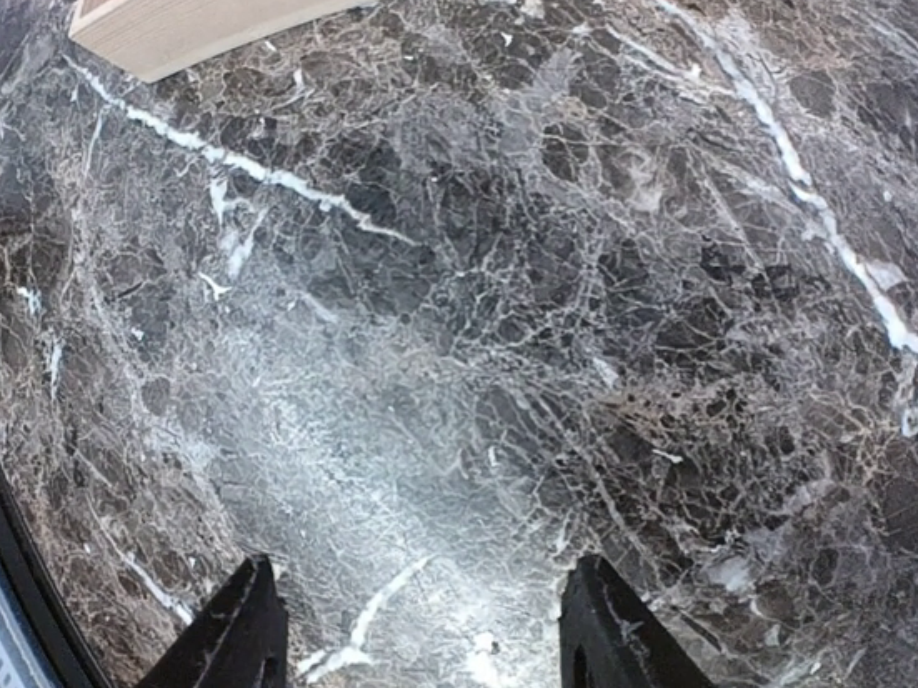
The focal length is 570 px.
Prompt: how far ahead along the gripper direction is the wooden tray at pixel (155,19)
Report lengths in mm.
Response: 178 mm

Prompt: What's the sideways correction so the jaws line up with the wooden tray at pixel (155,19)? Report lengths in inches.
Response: 4.3 in to the left

